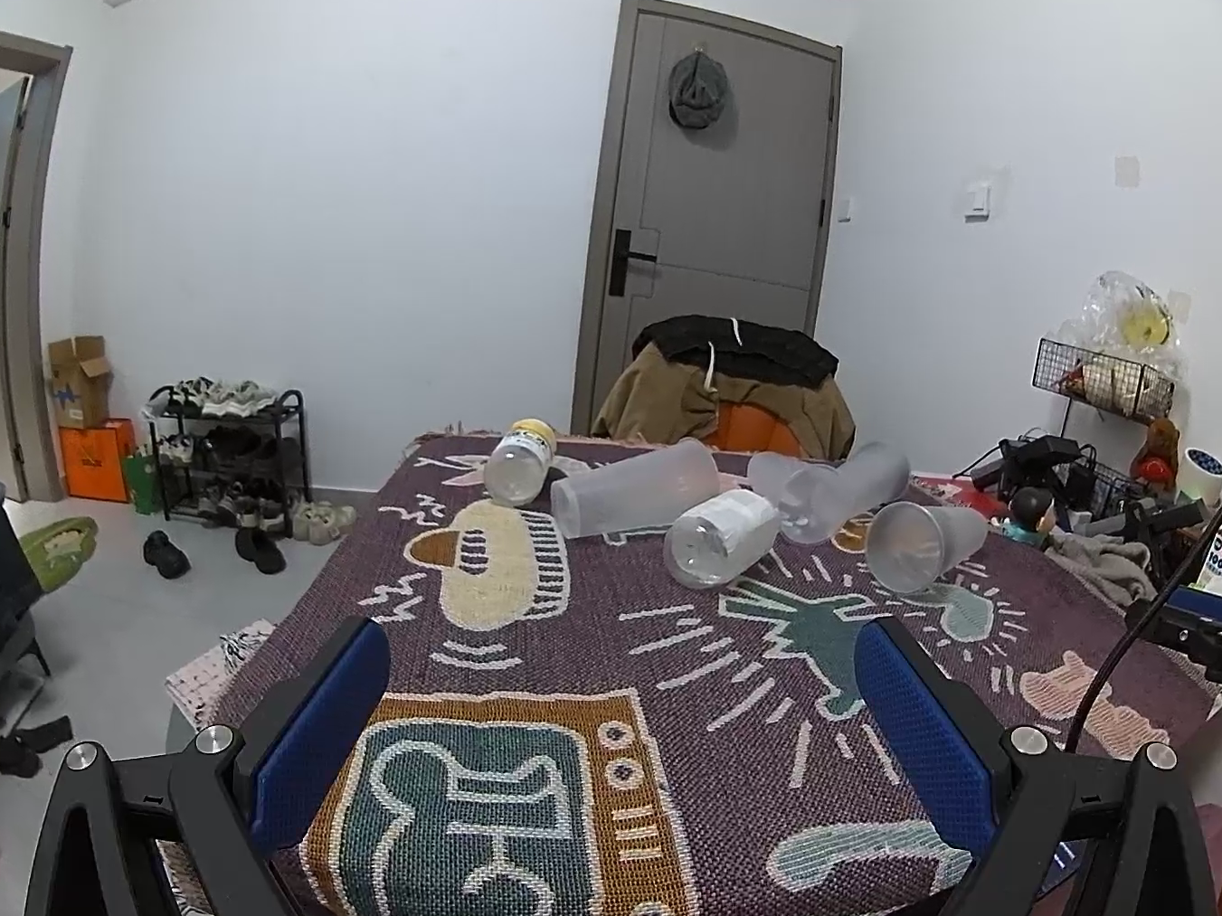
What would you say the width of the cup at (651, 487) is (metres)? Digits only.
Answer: 0.068
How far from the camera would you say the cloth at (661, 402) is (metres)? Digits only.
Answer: 1.325
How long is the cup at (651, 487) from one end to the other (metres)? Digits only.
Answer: 0.166
